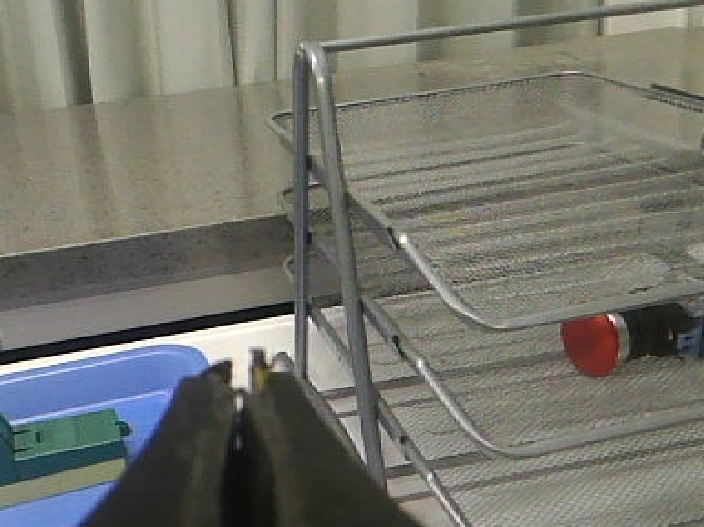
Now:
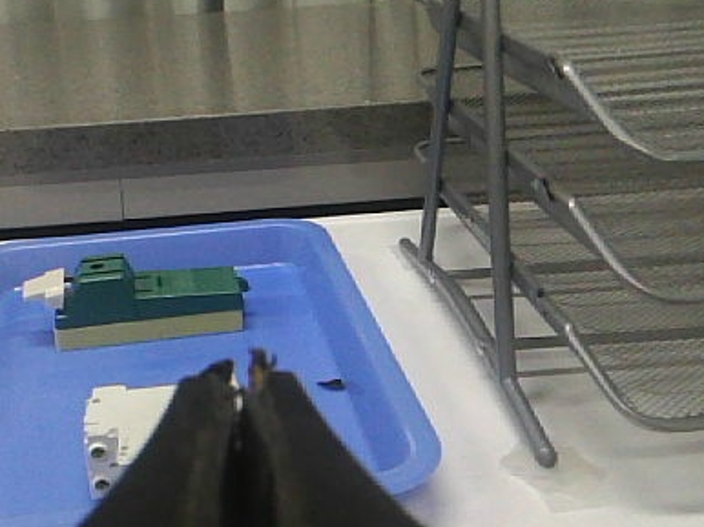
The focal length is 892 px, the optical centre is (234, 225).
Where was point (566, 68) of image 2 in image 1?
[402, 239]
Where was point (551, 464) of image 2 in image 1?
out of view
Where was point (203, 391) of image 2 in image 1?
on the gripper
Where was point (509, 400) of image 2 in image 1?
out of view
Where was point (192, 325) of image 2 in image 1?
[75, 478]
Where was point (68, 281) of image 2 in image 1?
out of view
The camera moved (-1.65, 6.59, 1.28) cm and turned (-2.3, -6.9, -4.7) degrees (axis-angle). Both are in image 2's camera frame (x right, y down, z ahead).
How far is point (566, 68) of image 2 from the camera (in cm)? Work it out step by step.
In image 1: (402, 239)
Lens distortion: small
Corrected for the turn = (402, 239) rotated by (2.3, 6.9, 4.7) degrees = (516, 222)
Disparity in y = 222 - 68 = 154 px
Pixels from centre = 222 - 225 = -3 px
Depth = (focal length × move down - pixels from centre × move ahead) / disparity = (892 × 6.59 - (-3) × 1.28) / 154 = (5878.28 - (-3.84)) / 154 = 5882.12 / 154 = 38.2 cm
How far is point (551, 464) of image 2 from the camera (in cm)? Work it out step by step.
In image 1: out of view, so can't triangulate
Estimated depth ≈ 42.5 cm
